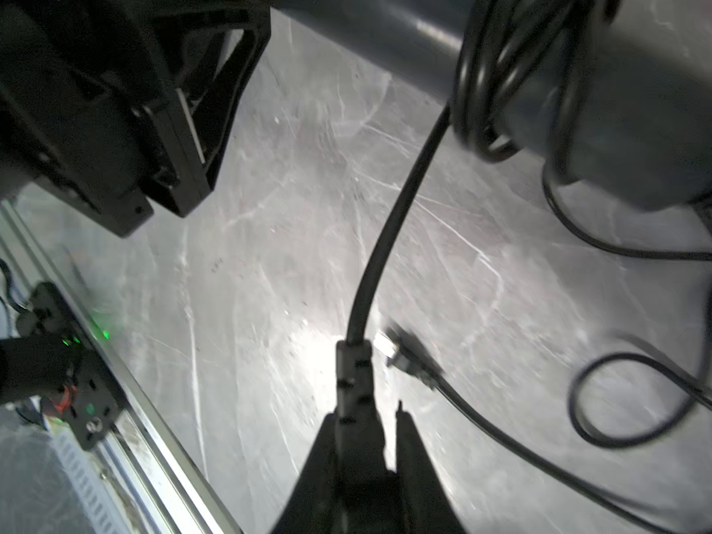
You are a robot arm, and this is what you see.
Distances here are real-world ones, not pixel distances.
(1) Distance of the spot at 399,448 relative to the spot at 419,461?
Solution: 0.6 cm
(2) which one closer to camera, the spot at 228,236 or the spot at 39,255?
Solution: The spot at 228,236
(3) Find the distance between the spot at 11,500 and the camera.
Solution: 39.3 cm
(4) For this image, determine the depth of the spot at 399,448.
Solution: 7.1 cm
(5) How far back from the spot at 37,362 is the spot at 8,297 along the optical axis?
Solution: 9.8 cm
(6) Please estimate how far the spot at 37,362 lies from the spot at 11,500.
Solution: 21.5 cm
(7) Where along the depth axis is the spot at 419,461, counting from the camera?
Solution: 6.7 cm
